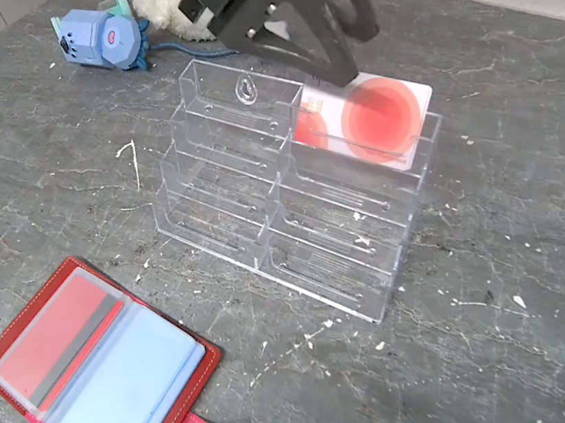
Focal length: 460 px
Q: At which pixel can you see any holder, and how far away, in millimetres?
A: (169, 417), 303 millimetres
